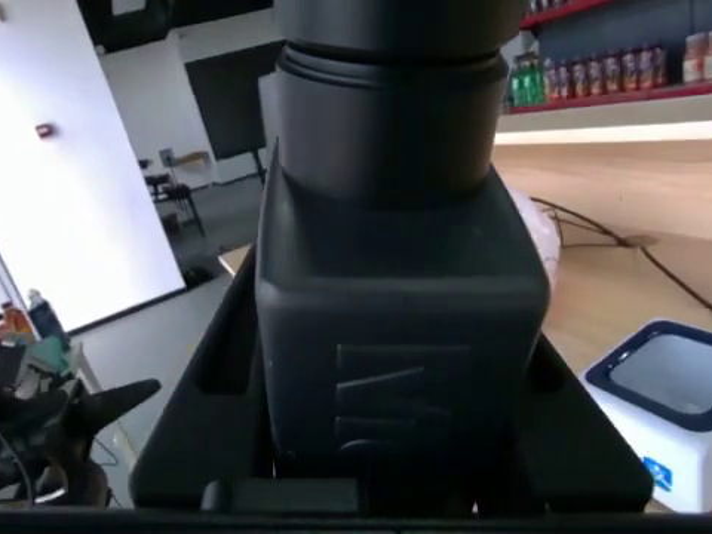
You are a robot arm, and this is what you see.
Work out how far the spot at (x=600, y=309) is from the camera's viewpoint. Answer in centimeters.
Answer:
51.9 centimeters
Now determine: the spot at (x=107, y=202) or the spot at (x=193, y=389), which is farther from the camera?
Answer:
The spot at (x=107, y=202)
Can you tell if the spot at (x=350, y=155) is more than 10 centimeters away from the camera? Write 1 for yes and 0 for no.
Answer:
0
How much distance separates the camera from the spot at (x=14, y=77), in centimeters?
Answer:
276.0 centimeters
